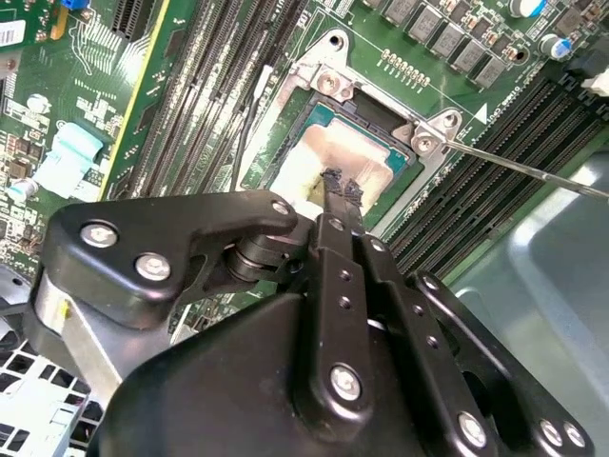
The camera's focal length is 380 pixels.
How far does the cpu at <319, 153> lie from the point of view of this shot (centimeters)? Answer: 15.5 cm
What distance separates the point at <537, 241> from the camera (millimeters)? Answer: 172 mm
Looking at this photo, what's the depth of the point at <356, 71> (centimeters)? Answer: 14.4 cm
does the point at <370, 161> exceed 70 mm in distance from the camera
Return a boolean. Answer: True
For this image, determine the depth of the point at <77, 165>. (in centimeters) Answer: 16.6 cm
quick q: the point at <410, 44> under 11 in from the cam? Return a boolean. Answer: True
